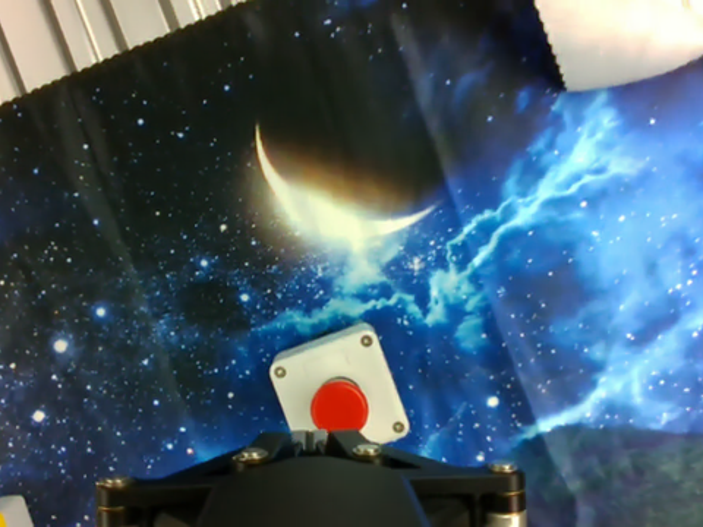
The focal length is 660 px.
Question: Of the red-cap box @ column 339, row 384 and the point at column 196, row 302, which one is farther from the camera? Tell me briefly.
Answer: That's the point at column 196, row 302.

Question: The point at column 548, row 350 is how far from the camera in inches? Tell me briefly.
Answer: 19.1 inches or so.

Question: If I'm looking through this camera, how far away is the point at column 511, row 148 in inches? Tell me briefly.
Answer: The depth is 18.7 inches.

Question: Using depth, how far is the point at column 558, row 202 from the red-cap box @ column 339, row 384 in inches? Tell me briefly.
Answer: Close to 8.3 inches.

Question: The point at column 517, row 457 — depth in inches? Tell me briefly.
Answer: Around 19.2 inches.

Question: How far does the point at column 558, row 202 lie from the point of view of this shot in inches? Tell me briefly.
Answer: Approximately 18.9 inches.

